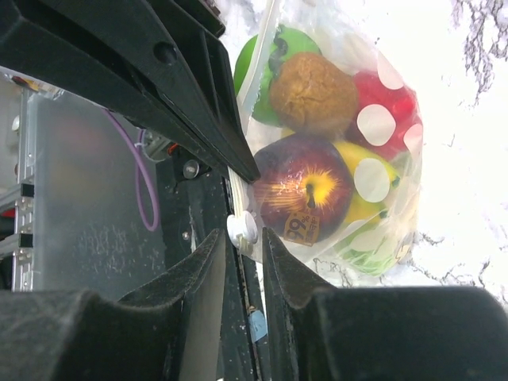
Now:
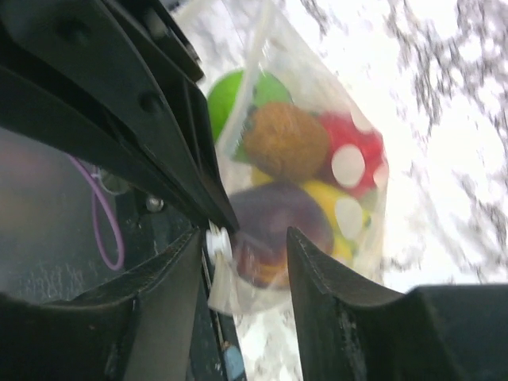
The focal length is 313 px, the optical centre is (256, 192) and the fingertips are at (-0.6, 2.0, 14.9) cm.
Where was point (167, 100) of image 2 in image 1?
[181, 50]
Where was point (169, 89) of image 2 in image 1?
[187, 42]
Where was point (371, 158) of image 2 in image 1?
[402, 117]
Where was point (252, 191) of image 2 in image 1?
[274, 144]
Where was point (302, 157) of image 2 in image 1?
[327, 109]
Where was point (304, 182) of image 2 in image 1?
[329, 138]
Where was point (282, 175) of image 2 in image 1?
[305, 127]
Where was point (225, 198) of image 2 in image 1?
[245, 145]
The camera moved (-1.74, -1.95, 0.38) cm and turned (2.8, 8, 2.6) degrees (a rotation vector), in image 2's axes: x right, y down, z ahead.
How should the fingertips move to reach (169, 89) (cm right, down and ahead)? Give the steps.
In image 1: (187, 42)
Lens distortion: small
Corrected for the turn = (187, 42) rotated by (-2.8, -8, -2.6) degrees = (135, 59)
Parallax in x = 135 - 169 = -34 px
Pixels from centre = 135 - 256 = -121 px
Depth = (focal length × move right - pixels from centre × move ahead) / parallax = (313 × (-1.74) - (-121) × 0.38) / (-34) = (-544.62 - (-45.98)) / (-34) = -498.64 / (-34) = 14.7 cm
Right of the camera = (x - centre x) × depth / focal length = (169 - 256) × 14.7 / 313 = -4.1 cm
Down from the camera = (y - centre y) × depth / focal length = (89 - 192) × 14.7 / 313 = -4.8 cm
Offset = (right, down, depth) - fingertips = (-4.1, -4.8, 14.7) - (-0.6, 2.0, 14.9) = (-3.5, -6.8, -0.2) cm
Between the fingers? no
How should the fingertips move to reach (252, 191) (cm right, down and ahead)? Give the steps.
In image 1: (274, 144)
Lens distortion: small
Corrected for the turn = (274, 144) rotated by (-2.8, -8, -2.6) degrees = (228, 160)
Parallax in y = 160 - 191 = -31 px
Pixels from centre = 160 - 192 = -32 px
Depth = (focal length × move down - pixels from centre × move ahead) / parallax = (313 × (-1.95) - (-32) × 0.38) / (-31) = (-610.35 - (-12.16)) / (-31) = -598.19 / (-31) = 19.3 cm
Right of the camera = (x - centre x) × depth / focal length = (252 - 256) × 19.3 / 313 = -0.2 cm
Down from the camera = (y - centre y) × depth / focal length = (191 - 192) × 19.3 / 313 = -0.1 cm
Offset = (right, down, depth) - fingertips = (-0.2, -0.1, 19.3) - (-0.6, 2.0, 14.9) = (0.4, -2.1, 4.4) cm
Between the fingers? no
